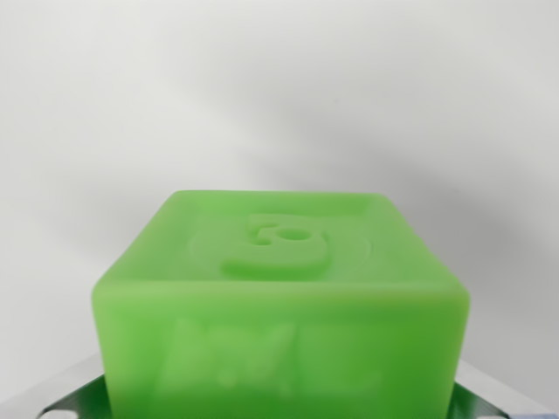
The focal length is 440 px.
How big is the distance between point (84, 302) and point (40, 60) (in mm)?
113

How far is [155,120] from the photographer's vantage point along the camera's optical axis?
19.4cm

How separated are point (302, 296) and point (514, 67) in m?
0.168

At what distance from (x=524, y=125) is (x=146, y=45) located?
165 millimetres

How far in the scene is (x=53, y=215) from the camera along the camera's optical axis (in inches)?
8.13

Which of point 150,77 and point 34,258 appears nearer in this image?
point 150,77

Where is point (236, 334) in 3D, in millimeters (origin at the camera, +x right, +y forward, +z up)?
(-8, 70, -20)

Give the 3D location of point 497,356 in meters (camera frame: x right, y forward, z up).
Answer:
(0.106, 0.224, -0.073)

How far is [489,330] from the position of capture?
0.721 ft

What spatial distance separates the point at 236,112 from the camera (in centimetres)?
19.3

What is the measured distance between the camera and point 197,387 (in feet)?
0.243

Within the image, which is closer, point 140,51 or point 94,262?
point 140,51

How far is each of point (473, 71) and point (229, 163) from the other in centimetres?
11.2

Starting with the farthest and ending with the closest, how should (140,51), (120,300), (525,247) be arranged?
(525,247), (140,51), (120,300)

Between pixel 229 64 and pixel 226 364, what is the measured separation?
0.145 metres

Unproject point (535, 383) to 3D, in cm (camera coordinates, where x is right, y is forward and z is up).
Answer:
(12.8, 22.8, -8.9)

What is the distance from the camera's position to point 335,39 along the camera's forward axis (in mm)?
184

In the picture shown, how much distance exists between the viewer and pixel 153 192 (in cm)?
20.3

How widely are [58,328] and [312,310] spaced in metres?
0.200

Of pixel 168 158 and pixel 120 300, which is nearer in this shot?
pixel 120 300

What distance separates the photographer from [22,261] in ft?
0.699

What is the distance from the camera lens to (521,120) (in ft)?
0.631

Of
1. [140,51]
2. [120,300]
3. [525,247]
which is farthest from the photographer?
[525,247]
